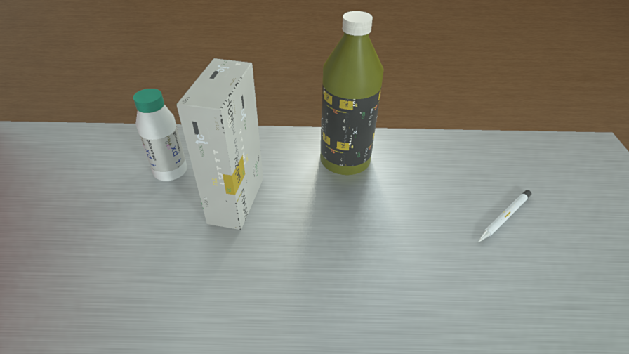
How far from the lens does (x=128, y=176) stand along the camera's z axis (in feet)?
1.695

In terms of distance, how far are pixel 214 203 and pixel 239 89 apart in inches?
4.95

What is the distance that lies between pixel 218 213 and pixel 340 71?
0.201m

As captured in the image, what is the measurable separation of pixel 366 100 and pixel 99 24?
8.134 ft

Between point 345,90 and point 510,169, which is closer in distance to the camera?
point 345,90

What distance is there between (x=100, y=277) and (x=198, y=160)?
0.156m

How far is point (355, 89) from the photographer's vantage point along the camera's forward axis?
17.27 inches

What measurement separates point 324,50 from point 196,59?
67.3 centimetres

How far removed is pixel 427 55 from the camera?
2.175 m

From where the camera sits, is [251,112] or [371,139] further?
[371,139]

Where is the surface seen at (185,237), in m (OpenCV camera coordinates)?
(-0.141, 0.066, 0.448)

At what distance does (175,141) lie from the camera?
0.486m

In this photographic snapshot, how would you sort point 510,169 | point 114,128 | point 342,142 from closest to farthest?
point 342,142 < point 510,169 < point 114,128

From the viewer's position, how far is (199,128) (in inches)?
14.41

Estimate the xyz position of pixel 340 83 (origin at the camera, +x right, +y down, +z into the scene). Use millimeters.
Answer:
(27, -100, 438)

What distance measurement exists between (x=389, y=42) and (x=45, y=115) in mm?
1716

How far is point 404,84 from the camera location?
1.958m

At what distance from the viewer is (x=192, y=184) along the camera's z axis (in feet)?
1.668

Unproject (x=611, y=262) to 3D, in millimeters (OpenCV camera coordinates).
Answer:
(313, 90, 433)

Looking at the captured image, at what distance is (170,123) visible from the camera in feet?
1.540

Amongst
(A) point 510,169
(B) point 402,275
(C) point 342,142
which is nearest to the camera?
(B) point 402,275

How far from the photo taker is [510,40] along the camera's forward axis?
232.6 cm

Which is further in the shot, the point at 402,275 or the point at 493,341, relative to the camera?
the point at 402,275
